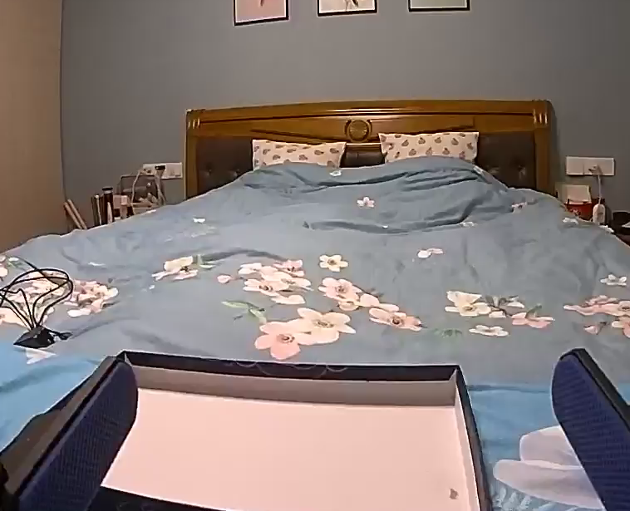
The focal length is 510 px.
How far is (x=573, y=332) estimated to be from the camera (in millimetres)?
706

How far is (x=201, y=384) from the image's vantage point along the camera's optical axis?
16.94 inches

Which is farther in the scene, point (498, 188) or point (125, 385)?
point (498, 188)

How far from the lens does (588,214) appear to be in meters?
2.102

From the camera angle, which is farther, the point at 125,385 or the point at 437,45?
the point at 437,45

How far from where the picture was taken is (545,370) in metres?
0.594

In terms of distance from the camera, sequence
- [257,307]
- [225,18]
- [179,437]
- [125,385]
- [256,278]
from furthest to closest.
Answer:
[225,18] > [256,278] > [257,307] > [179,437] > [125,385]

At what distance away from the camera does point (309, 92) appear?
2436mm

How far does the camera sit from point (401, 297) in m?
0.945

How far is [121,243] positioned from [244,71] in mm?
1464

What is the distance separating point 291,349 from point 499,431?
346 millimetres

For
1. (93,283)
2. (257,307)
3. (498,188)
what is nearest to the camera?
(257,307)

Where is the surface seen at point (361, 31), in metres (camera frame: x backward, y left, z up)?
(-2.304, -0.221, 1.086)

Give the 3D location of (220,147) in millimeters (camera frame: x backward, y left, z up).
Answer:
(-2496, 477, 536)

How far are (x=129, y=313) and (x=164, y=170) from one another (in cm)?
209.3

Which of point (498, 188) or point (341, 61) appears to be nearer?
point (498, 188)

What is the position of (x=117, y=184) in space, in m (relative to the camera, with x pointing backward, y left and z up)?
(-2.760, 1.136, 0.390)

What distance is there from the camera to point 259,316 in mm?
726

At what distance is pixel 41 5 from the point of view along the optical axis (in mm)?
2468

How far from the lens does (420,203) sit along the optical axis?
1.815 m

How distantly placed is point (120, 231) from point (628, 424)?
5.233ft

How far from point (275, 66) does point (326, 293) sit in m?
1.863

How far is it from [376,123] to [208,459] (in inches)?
84.05
